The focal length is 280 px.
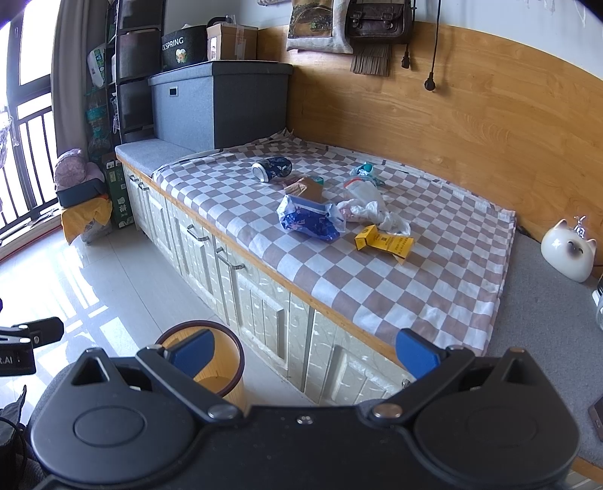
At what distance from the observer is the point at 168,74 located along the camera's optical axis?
925 millimetres

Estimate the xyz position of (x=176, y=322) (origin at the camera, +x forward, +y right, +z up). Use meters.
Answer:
(1.001, -0.516, -0.243)

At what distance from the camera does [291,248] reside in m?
0.498

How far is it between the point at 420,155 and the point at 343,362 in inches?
26.56

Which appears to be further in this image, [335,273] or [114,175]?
[114,175]

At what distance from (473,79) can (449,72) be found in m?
0.076

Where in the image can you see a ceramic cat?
(569, 249)

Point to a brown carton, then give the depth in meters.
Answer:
(311, 189), 0.595 meters

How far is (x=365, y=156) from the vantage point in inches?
36.93

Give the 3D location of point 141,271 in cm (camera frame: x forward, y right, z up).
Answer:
(121.5, -82.7, -5.2)

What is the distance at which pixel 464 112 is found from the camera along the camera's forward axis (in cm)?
64.2

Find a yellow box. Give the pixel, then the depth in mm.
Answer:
(384, 242), 488 mm

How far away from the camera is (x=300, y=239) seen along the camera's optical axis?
1.705 feet

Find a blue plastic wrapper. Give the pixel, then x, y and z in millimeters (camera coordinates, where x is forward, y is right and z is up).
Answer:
(309, 221), at (515, 3, 74)

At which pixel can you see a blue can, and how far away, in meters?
(272, 169), 0.720 meters

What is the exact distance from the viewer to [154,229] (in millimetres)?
1178

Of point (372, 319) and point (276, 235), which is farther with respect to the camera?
point (276, 235)

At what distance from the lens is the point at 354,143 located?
3.135ft

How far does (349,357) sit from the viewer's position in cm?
52.1

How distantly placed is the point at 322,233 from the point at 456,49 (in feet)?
2.275

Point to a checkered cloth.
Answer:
[415, 287]

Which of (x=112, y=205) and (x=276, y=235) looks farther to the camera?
(x=112, y=205)

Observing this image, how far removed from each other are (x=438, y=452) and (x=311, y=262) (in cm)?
43.4
